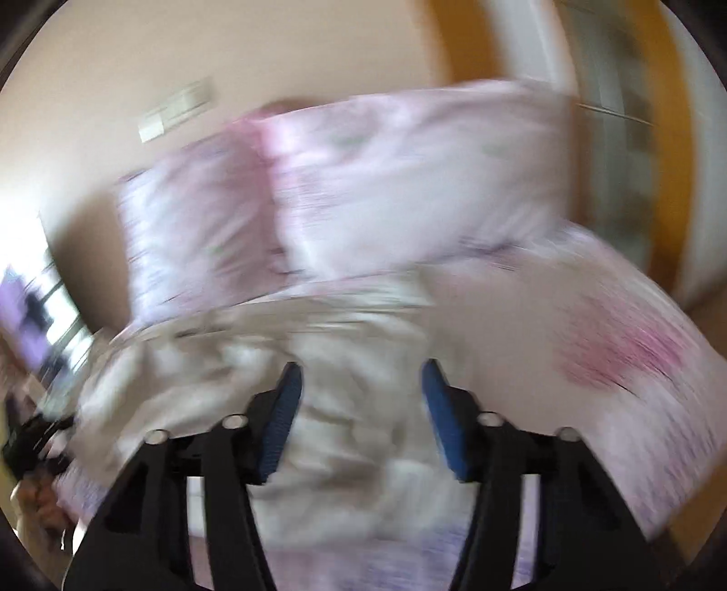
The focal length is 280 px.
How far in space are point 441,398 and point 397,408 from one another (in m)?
0.169

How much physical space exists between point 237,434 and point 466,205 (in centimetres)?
41.9

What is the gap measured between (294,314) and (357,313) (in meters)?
0.102

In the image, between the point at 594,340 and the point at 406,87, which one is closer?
the point at 594,340

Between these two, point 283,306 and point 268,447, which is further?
point 283,306

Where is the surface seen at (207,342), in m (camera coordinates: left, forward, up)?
(0.246, 0.392, -0.074)

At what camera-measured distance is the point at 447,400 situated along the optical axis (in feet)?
0.292

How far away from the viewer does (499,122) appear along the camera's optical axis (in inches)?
13.17

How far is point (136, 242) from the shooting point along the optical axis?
51.8 cm

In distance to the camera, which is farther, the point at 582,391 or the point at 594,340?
the point at 594,340

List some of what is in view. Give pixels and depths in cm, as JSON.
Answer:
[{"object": "garment", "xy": [317, 363], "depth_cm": 32.1}]

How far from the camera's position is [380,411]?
24.8cm

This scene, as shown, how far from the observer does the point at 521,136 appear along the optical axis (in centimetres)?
33.7

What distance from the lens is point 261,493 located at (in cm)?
16.2

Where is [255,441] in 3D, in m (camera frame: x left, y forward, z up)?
(0.030, 0.066, -0.041)

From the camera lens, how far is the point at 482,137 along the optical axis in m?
0.344

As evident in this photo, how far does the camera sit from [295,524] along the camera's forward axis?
0.137 meters

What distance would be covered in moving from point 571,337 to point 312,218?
43.5 cm
